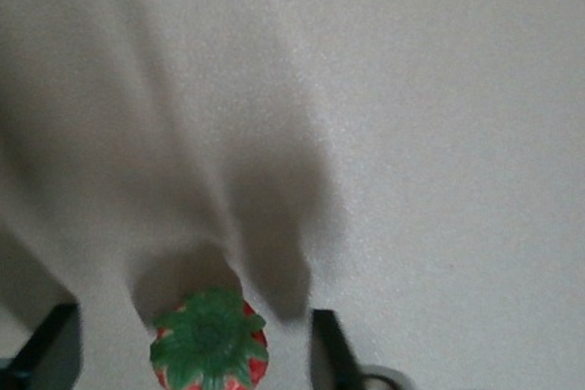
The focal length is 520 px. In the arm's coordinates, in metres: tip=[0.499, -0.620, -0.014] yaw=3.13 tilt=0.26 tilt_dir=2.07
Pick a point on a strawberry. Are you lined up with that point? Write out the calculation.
Strawberry: pixel (210, 346)
Where the gripper would land: (195, 348)
Gap right in the image ≈ 0.003 m
Gap up in the image ≈ 0.020 m
Image right, in the arm's axes = (cos(yaw), sin(yaw)) = (cos(3.13), sin(3.13)) = (-1.000, 0.012)
Image up, in the arm's axes = (-sin(yaw), cos(yaw)) = (-0.012, -1.000)
Move = gap right · image right + gap up · image up = 0.003 · (-1.000, 0.012) + 0.020 · (-0.012, -1.000) = (-0.003, -0.020) m
New position = tip + move = (0.499, -0.620) + (-0.003, -0.020) = (0.496, -0.640) m
Length of the move = √((-0.003)² + (-0.020)²) = 0.02022 m
Lined up (within 0.02 m)? 0.02022 ≥ 0.02, so no
